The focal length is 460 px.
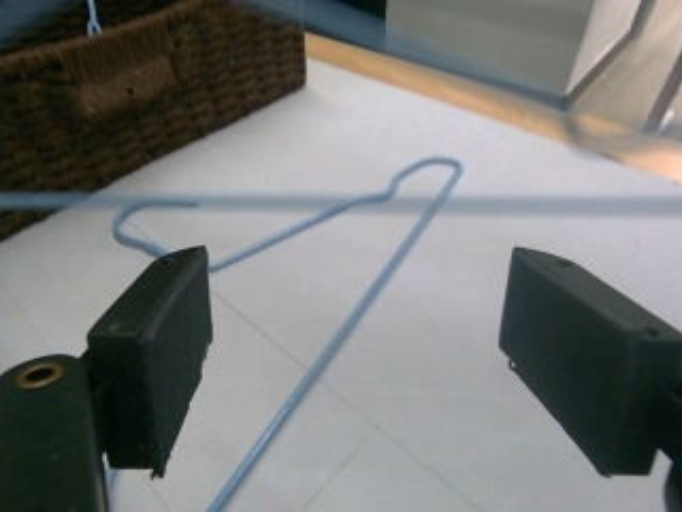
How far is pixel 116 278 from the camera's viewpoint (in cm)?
29.7

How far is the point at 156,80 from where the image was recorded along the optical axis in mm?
355

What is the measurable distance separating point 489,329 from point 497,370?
27 mm

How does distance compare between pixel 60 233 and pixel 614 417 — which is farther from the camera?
pixel 60 233

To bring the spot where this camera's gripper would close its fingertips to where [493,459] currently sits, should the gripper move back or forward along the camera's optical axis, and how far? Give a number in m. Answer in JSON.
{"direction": "forward", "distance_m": 0.104}

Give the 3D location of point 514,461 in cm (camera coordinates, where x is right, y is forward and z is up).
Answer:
(7.9, 21.5, -9.4)

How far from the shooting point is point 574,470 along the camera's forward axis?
0.698ft

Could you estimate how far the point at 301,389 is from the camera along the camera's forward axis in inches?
9.44

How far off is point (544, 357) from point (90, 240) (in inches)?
12.69

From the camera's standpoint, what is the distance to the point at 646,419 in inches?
2.85

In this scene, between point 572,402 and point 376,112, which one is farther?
point 376,112

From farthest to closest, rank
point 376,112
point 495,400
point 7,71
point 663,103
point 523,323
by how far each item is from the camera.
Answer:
point 663,103
point 376,112
point 7,71
point 495,400
point 523,323

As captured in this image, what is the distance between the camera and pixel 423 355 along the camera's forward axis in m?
0.26

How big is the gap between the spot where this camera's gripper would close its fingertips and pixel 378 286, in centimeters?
17.9

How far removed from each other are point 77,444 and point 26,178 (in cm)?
33.9

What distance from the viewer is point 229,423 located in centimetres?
22.9

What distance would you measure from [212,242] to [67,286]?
3.86 inches

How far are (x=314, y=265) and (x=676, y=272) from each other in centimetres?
22.5

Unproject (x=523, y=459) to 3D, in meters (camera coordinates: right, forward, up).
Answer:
(0.083, 0.216, -0.093)

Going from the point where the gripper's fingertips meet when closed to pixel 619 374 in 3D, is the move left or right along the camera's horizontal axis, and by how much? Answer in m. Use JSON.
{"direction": "right", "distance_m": 0.040}

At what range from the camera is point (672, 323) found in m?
0.27

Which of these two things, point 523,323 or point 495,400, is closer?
point 523,323

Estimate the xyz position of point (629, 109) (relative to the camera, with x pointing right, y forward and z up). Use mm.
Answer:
(1044, 1731, 530)

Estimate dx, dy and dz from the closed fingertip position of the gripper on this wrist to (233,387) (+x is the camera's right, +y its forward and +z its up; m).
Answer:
(-0.059, 0.130, -0.063)

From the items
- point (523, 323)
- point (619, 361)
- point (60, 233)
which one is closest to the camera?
point (619, 361)

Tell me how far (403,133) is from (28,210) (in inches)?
12.19

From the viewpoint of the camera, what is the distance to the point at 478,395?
23.9 centimetres
